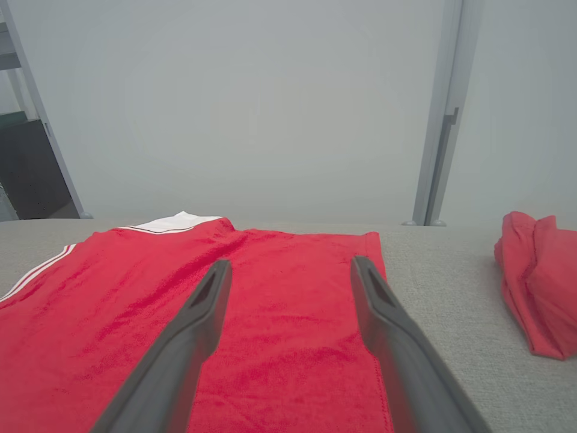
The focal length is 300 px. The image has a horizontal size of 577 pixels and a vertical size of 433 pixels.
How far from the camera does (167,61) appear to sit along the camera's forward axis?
2.258 ft

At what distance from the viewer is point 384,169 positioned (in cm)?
71.4

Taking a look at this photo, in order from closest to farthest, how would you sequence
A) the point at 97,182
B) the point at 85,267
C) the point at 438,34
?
the point at 85,267, the point at 438,34, the point at 97,182

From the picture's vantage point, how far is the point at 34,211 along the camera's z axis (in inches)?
57.45

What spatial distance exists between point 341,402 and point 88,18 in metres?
0.886

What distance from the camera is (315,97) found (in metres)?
0.672

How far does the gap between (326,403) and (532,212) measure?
30.24 inches

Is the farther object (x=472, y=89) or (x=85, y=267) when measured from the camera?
(x=472, y=89)

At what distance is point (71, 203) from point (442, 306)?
2.087m

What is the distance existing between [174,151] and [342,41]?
0.472 m

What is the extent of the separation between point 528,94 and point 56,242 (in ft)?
2.943

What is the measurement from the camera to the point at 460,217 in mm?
734

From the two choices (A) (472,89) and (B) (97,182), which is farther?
(B) (97,182)

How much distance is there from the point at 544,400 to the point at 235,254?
311 mm

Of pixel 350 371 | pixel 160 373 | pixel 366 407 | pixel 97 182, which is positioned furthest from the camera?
pixel 97 182

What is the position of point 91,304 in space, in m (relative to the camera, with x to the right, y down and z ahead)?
(-0.199, 0.088, 0.289)

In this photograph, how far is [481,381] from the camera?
20.6 cm

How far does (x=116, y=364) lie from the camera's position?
22.3cm

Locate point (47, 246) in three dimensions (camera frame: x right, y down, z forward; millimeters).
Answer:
(-356, 44, 427)

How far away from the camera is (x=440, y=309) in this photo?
0.274 m

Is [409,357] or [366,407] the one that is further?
[366,407]

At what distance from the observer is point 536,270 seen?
0.807 feet

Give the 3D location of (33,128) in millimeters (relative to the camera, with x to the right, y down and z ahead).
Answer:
(-1292, -448, 1499)
